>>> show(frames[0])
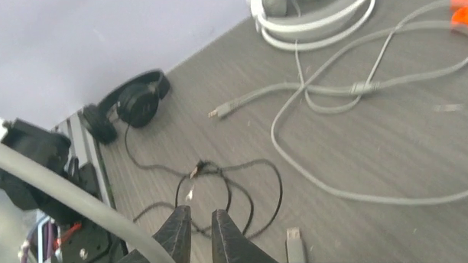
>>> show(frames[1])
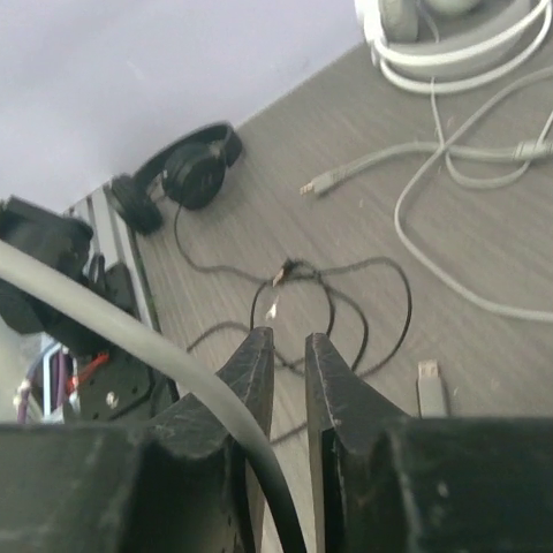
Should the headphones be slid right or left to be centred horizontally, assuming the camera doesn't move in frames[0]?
Right.

